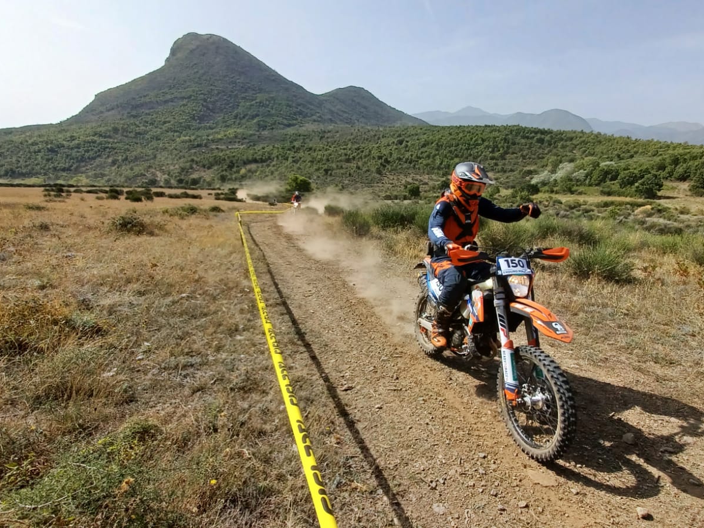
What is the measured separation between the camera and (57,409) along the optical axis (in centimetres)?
359

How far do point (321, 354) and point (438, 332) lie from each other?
164 centimetres

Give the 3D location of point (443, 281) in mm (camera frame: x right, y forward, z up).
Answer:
(1004, 4233, -187)

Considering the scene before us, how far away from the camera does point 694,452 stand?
3098mm

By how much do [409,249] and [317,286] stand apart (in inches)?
138

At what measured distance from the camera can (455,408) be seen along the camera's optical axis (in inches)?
157

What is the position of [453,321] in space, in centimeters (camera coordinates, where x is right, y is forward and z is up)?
(117, 446, -65)

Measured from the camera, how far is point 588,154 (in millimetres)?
61591

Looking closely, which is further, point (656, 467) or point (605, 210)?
point (605, 210)

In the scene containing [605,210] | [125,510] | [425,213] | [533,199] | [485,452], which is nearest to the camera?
[125,510]

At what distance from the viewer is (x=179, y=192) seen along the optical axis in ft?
161

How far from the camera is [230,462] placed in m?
3.00

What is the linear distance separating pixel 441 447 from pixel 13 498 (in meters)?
2.89

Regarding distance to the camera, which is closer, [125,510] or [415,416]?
[125,510]

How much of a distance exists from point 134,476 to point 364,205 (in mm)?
19248

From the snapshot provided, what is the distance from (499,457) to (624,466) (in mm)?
966

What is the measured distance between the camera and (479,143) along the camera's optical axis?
240 feet

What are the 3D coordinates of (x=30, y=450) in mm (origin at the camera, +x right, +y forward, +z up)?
(-2302, 3048, -1342)

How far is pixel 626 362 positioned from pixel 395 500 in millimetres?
3569

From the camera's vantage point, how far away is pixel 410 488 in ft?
9.79

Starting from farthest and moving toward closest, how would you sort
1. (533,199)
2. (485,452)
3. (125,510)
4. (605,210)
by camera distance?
(533,199) > (605,210) > (485,452) > (125,510)

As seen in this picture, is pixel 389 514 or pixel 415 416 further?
pixel 415 416

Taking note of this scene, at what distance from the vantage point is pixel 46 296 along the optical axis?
21.7 feet
